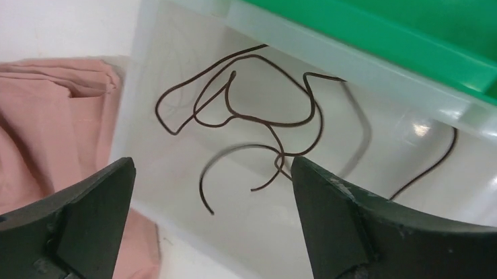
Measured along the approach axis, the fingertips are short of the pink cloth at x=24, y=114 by 108 millimetres.
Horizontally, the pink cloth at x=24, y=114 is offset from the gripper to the left.
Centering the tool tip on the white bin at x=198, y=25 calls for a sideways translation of 6 millimetres to the left.
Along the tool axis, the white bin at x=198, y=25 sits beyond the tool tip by 48 millimetres.
